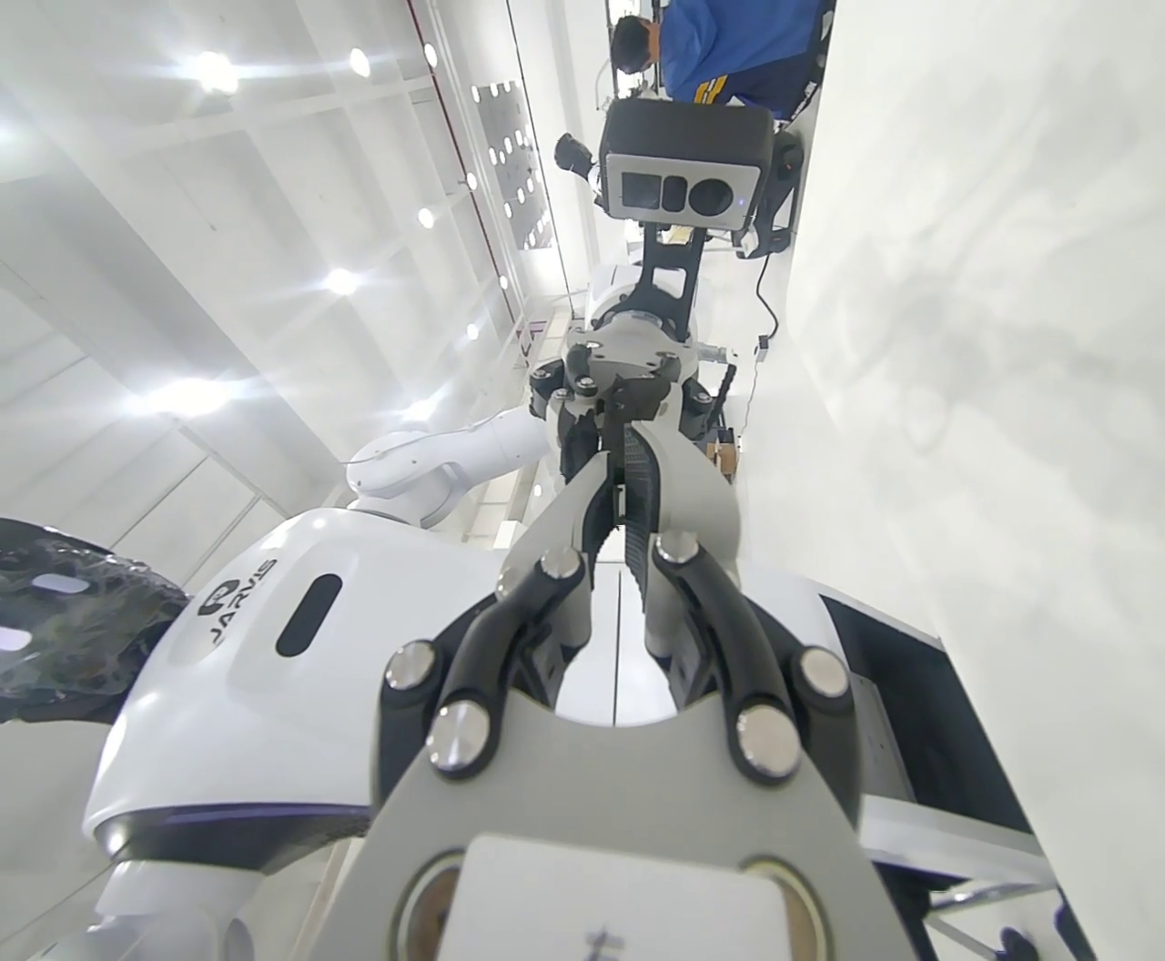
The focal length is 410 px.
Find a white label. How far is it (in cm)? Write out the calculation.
Location: (528, 899)
Endpoints: (455, 898), (782, 898)
Apparent size = 782 - 455 = 327 px
Real size ≈ 3.7 cm
Depth = focal length · real size / apparent size = 410 · 3.7 / 327 = 4.6 cm
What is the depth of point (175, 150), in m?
3.210
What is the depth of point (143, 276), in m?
3.116
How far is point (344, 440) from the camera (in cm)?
438.0
